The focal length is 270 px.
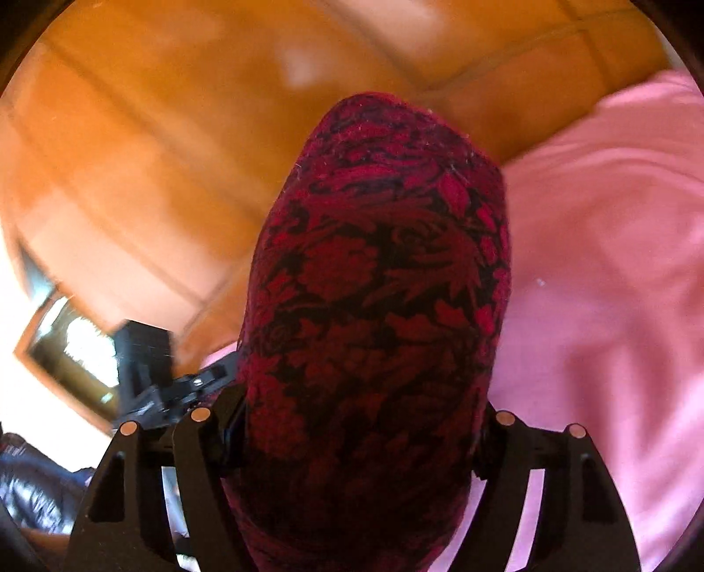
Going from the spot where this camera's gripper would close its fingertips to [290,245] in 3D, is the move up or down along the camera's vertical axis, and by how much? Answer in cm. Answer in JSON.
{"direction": "up", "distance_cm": 5.1}

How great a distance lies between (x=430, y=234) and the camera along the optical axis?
7.7cm

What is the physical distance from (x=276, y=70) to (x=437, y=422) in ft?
1.444

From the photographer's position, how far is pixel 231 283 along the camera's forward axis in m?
0.567

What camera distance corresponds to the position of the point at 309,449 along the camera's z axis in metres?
0.062

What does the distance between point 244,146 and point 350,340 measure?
0.428 metres

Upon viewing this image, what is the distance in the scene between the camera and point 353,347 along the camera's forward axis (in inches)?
2.66

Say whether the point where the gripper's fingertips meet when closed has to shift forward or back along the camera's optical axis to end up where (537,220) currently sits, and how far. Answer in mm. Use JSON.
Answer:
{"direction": "forward", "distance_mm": 73}

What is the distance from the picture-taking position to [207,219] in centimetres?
46.8

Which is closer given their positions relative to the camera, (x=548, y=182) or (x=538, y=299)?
(x=538, y=299)

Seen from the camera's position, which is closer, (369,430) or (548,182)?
(369,430)

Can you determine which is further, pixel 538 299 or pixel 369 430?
pixel 538 299

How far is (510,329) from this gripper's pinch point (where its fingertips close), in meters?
0.114

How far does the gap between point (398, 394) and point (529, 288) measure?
0.163 metres

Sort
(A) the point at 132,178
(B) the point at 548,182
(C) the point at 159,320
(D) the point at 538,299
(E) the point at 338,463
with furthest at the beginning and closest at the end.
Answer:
(C) the point at 159,320 > (A) the point at 132,178 > (B) the point at 548,182 > (D) the point at 538,299 > (E) the point at 338,463

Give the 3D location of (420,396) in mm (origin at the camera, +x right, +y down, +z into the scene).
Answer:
(17, 26, 63)

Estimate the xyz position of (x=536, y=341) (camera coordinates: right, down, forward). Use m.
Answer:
(0.118, 0.032, 0.142)

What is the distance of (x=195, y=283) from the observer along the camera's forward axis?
0.581 metres

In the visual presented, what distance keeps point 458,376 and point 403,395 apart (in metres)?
0.016

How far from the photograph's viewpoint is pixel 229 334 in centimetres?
68.6

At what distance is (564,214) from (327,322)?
23.5 centimetres

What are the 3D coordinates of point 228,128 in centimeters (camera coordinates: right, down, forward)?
(-19.8, -26.5, 34.7)

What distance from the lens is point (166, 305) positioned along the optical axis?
0.647 metres

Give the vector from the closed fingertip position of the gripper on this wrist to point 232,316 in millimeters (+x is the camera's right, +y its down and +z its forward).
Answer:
(-299, 25, 508)

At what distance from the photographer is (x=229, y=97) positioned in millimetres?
310

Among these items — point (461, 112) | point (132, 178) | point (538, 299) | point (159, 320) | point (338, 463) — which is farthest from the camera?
point (159, 320)

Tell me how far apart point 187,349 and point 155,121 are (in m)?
0.706
